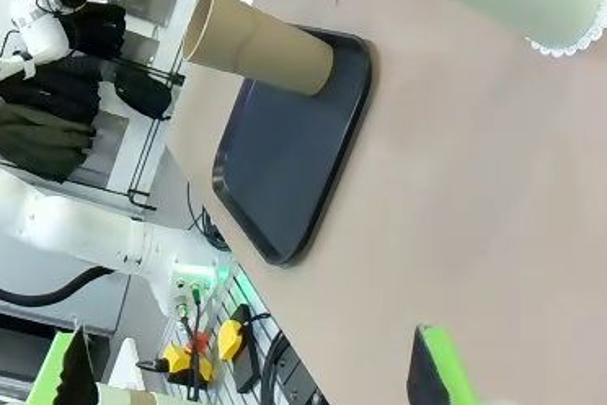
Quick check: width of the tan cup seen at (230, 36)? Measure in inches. 2.8in.
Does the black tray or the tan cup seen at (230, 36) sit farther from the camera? The black tray.
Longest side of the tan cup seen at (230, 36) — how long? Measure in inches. 6.7in.
